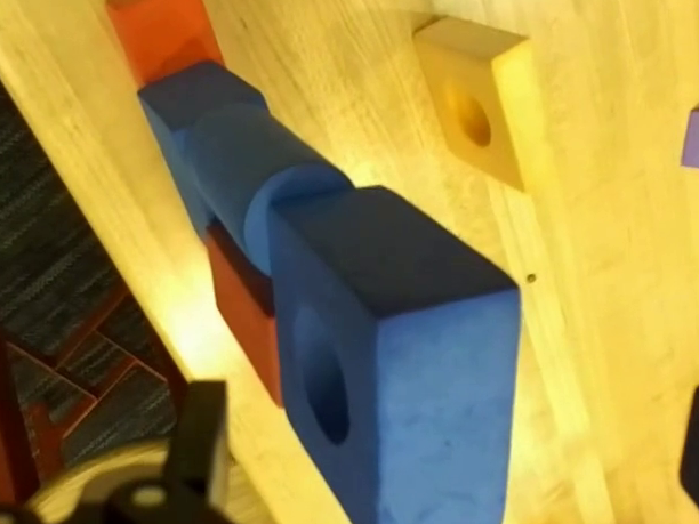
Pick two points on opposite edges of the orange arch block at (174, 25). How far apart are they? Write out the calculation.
Real size ≈ 3.9 cm
Opposite edges: (121, 43), (207, 14)
Size in pixels = √((207 - 121)² + (43 - 14)²) = 91 px
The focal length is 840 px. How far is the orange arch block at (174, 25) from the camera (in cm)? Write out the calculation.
Depth = focal length · real size / size in pixels = 840 · 3.9 / 91 = 36.0 cm
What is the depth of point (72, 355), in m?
1.461
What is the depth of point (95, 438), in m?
1.599
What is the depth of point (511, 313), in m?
0.188
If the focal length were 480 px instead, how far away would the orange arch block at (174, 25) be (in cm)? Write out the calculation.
Depth = focal length · real size / size in pixels = 480 · 3.9 / 91 = 20.6 cm
